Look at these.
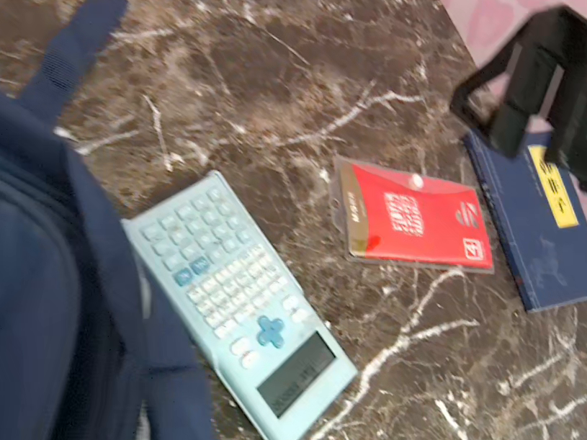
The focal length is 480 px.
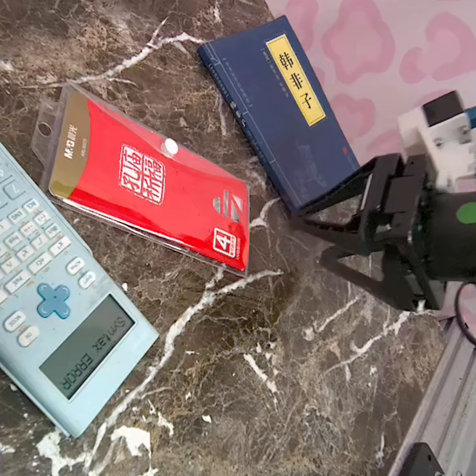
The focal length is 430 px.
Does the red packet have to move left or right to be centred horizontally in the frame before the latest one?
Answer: left
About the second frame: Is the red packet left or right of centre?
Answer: left
